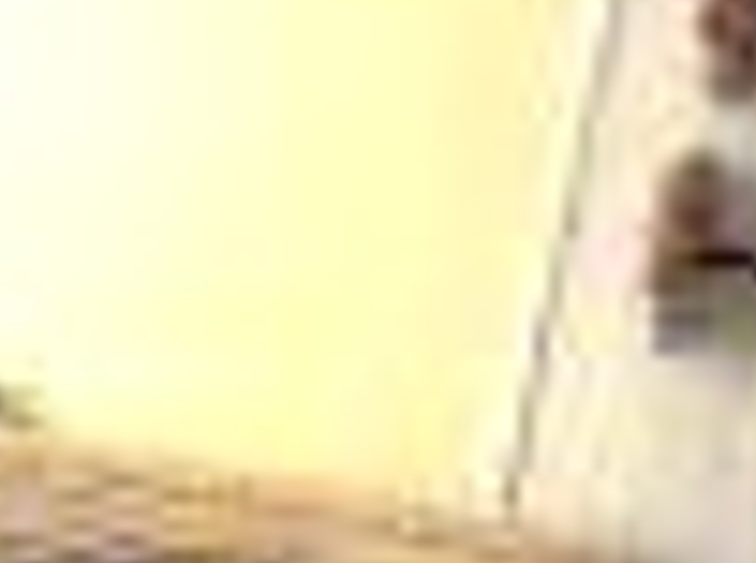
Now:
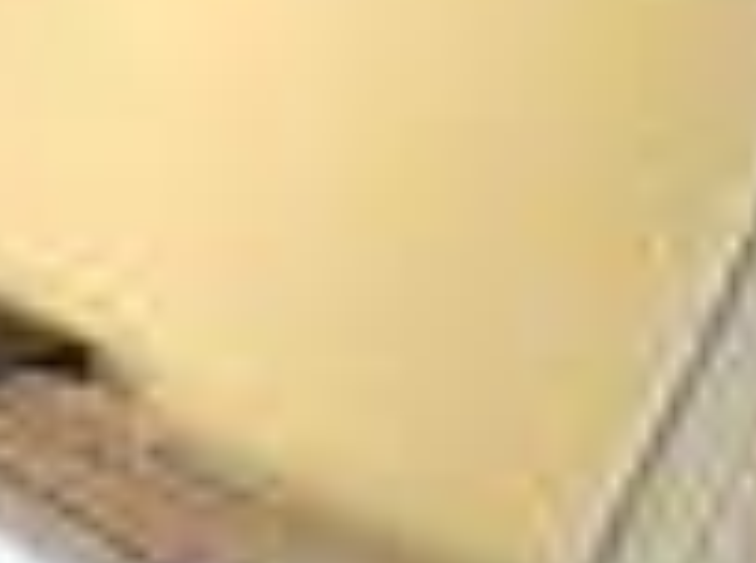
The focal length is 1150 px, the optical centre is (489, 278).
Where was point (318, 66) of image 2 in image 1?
[141, 69]
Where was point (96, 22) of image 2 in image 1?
out of view
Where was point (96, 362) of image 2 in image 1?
out of view
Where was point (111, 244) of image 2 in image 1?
out of view
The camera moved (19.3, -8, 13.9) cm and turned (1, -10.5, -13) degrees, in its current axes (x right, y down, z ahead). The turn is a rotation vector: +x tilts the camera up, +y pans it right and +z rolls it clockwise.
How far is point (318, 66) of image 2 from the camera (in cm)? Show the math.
Same point in image 1: (141, 69)
Lens distortion: too large to triangulate
Depth by eye ≈ 269.2 cm
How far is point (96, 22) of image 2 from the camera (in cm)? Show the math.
Same point in image 1: out of view, so can't triangulate
Depth by eye ≈ 277.1 cm
